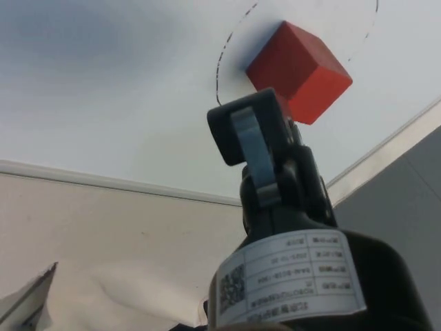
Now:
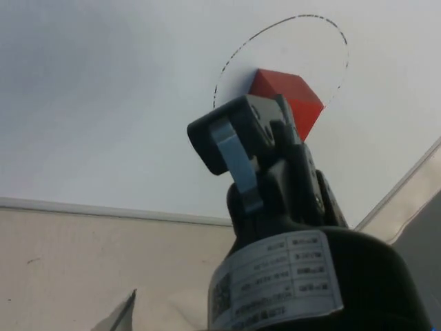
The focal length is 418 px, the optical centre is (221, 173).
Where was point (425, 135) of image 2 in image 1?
[395, 123]
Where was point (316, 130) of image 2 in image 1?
hidden
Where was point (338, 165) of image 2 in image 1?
[312, 144]
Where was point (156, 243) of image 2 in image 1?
[96, 213]
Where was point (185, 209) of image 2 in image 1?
[144, 177]
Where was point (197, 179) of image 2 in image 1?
[169, 144]
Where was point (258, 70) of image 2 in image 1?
[283, 22]
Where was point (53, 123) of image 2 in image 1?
[1, 45]
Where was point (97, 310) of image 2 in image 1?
[4, 285]
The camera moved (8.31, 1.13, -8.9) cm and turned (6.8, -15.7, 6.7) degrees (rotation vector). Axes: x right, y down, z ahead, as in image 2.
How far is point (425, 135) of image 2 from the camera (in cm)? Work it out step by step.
In image 1: (395, 123)
Lens distortion: small
Without the rotation = (395, 123) rotated by (-6.8, 15.7, -6.7) degrees = (542, 138)
Shift in x = 542 − 425 = 117 px
Pixels from centre = 542 − 221 = 321 px
Depth = (focal length × move right − pixels from centre × move ahead) / shift = (418 × 8.31 − 321 × (-8.9)) / 117 = (3473.58 − (-2856.9)) / 117 = 6330.48 / 117 = 54.1 cm
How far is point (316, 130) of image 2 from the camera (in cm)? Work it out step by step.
In image 1: hidden, so can't triangulate
Depth by eye ≈ 47.0 cm
